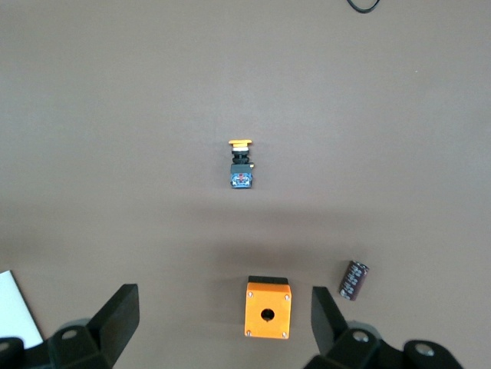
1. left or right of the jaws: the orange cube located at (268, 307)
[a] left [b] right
b
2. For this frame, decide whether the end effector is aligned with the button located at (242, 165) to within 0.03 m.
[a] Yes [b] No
b
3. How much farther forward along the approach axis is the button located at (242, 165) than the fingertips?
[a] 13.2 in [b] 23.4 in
a
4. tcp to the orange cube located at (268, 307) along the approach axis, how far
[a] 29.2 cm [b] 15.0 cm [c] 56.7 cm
a
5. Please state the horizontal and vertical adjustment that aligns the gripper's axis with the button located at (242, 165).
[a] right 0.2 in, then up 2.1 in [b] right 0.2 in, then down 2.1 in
a
